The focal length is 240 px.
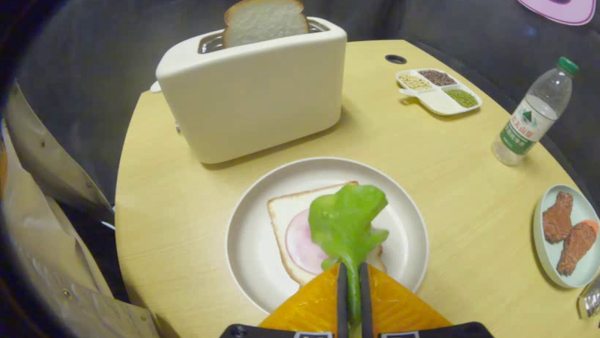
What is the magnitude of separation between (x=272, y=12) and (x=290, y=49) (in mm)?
69

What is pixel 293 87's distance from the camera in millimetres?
259

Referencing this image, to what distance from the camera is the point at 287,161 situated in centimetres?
32.5

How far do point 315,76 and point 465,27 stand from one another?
54.5 cm

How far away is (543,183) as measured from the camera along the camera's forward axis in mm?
250

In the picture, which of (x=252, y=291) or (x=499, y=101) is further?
(x=499, y=101)

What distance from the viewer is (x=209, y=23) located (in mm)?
574

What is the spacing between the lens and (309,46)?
0.220m

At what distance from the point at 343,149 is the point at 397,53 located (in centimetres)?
42.7

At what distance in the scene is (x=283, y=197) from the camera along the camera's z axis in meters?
0.254

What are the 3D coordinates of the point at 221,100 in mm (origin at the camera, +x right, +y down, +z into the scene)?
(-88, -82, 241)

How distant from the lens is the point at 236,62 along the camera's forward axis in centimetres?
20.9

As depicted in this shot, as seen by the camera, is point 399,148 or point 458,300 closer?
point 458,300

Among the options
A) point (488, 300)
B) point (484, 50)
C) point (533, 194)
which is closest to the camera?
point (488, 300)

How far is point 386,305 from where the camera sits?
0.086 metres

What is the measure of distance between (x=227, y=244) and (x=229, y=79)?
0.185 meters

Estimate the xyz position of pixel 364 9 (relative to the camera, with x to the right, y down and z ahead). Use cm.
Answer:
(16.7, -60.1, 60.1)
